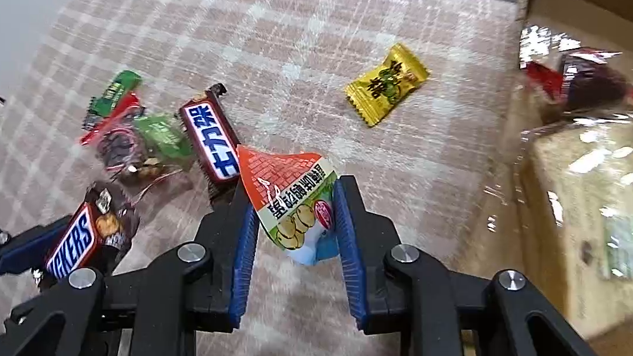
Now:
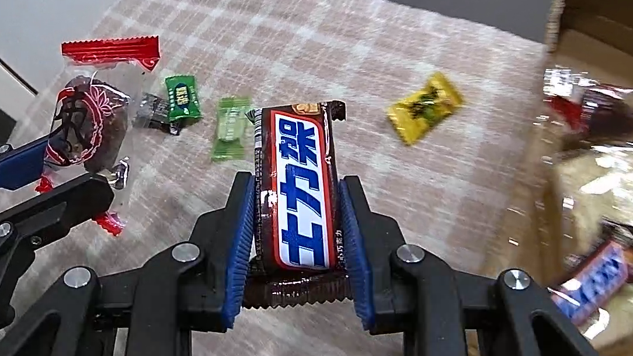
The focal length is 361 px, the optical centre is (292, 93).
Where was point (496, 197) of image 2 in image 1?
[469, 178]
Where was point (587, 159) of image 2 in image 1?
[568, 134]
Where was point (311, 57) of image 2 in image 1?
[263, 37]
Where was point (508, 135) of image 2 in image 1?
[480, 108]
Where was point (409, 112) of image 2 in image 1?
[369, 90]
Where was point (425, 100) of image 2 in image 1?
[385, 76]
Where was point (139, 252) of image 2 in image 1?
hidden
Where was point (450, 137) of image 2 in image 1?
[416, 115]
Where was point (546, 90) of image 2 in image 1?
[522, 57]
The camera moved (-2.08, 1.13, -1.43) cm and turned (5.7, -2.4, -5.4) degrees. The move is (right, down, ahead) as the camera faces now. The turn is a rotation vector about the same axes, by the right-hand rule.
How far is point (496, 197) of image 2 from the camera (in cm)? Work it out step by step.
In image 1: (469, 178)
Lens distortion: too large to triangulate
Depth by eye: about 17.6 cm
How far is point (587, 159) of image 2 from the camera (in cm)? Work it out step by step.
In image 1: (568, 134)
Lens distortion: too large to triangulate
Depth by eye: about 13.8 cm
